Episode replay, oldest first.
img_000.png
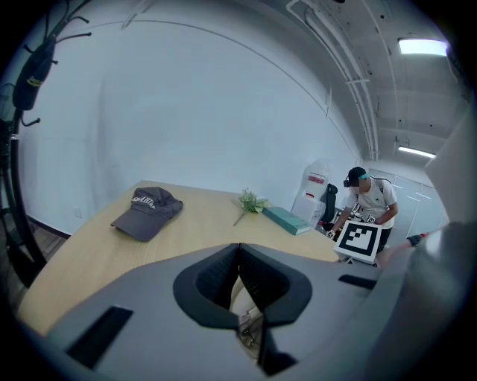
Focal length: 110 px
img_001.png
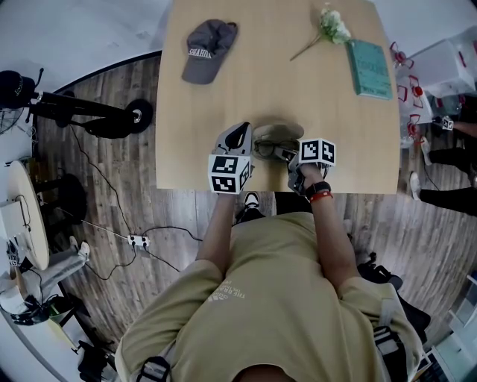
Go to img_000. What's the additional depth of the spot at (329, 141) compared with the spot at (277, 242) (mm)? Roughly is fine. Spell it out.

one thousand two hundred forty-two millimetres

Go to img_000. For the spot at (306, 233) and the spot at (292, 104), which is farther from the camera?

the spot at (292, 104)

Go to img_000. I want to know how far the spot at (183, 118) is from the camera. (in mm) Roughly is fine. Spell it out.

seven hundred twenty-nine millimetres

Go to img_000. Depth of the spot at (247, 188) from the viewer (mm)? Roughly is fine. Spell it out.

one thousand one hundred thirty-four millimetres

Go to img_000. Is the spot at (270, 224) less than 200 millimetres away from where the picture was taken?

no

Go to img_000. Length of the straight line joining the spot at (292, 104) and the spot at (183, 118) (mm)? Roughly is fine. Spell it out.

one thousand two hundred thirty-nine millimetres

